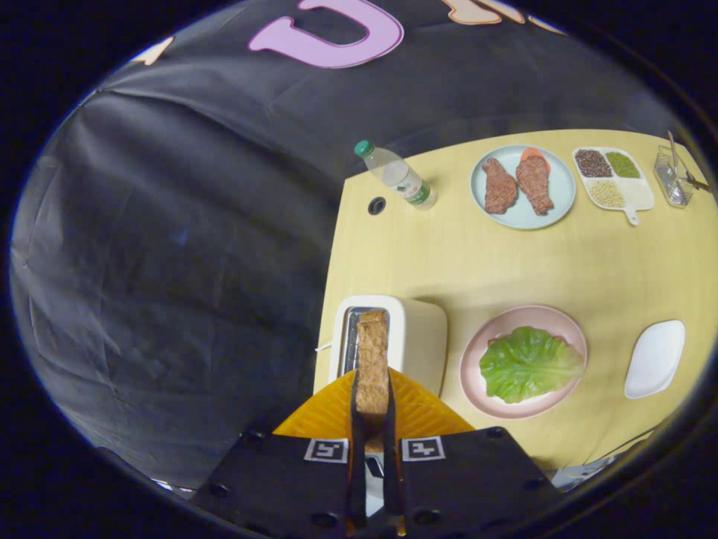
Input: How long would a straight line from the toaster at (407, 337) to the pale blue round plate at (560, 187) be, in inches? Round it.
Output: 16 in
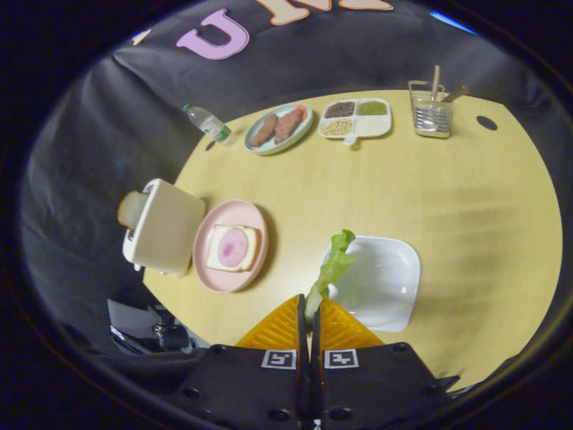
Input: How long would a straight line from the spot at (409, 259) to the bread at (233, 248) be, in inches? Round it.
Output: 12 in
